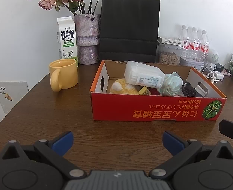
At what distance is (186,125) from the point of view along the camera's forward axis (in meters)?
0.292

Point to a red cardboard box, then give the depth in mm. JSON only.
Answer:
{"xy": [156, 110], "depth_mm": 283}

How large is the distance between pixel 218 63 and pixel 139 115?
74.7cm

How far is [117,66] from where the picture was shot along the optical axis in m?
0.471

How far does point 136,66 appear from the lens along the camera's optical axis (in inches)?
11.68

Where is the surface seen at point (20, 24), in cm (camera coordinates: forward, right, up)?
(64.0, -59.9, 44.1)

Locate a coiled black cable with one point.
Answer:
(188,89)

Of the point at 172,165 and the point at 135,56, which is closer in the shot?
the point at 172,165

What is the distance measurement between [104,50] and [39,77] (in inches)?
19.91

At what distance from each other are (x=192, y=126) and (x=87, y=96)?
28.9 centimetres

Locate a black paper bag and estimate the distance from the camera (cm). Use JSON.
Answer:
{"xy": [129, 30], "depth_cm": 55.9}

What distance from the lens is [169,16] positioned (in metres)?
0.599

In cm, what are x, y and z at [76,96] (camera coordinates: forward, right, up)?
(39.4, -11.5, -0.4)

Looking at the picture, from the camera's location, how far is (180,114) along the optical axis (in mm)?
288

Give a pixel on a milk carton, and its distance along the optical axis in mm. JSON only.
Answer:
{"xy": [67, 40], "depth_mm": 538}

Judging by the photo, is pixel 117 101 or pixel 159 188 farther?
pixel 117 101

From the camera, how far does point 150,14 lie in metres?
0.512

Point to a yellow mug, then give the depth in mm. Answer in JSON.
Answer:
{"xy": [63, 75], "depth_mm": 405}

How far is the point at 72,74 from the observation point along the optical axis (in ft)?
1.403

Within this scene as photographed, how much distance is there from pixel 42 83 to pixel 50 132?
27.0 cm

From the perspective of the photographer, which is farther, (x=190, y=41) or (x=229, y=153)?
(x=190, y=41)

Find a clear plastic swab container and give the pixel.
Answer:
(143, 77)

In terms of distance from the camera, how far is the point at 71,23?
0.519 meters
